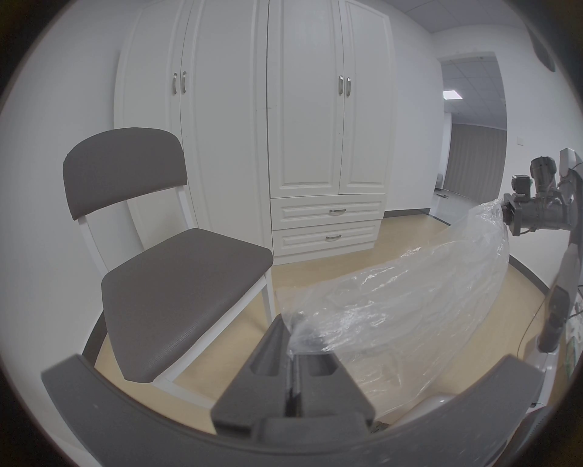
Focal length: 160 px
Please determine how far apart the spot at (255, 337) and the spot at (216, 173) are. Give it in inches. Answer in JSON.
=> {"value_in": 29.9}
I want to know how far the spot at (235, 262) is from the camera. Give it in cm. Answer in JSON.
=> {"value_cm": 34.7}
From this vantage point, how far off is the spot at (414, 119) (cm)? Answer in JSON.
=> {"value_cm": 125.4}
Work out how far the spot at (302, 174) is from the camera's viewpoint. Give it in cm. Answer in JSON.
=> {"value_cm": 78.5}
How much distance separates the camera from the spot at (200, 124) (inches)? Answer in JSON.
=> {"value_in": 21.9}
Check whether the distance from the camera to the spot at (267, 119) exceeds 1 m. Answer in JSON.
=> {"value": false}
